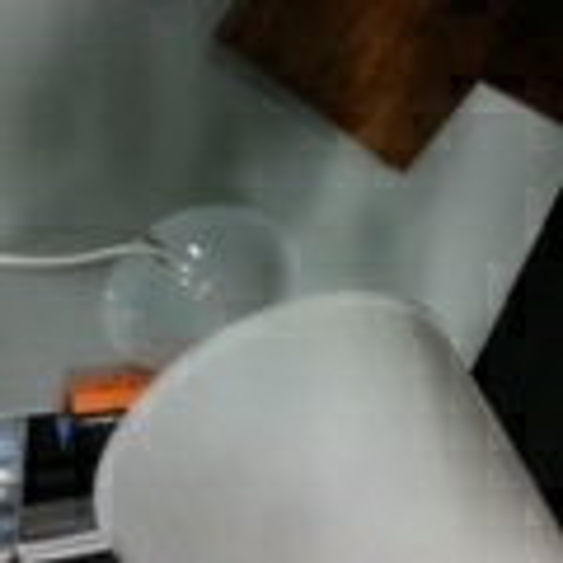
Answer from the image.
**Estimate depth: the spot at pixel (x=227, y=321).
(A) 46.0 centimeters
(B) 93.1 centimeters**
(A)

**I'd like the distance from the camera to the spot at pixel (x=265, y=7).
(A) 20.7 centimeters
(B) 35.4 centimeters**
(B)

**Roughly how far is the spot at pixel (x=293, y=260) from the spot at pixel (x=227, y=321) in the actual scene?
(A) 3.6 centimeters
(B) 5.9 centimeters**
(B)

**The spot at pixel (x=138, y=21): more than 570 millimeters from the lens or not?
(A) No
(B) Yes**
(A)

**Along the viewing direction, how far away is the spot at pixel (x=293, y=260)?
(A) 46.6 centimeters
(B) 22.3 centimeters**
(A)

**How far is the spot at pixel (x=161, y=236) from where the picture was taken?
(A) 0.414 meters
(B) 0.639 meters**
(A)

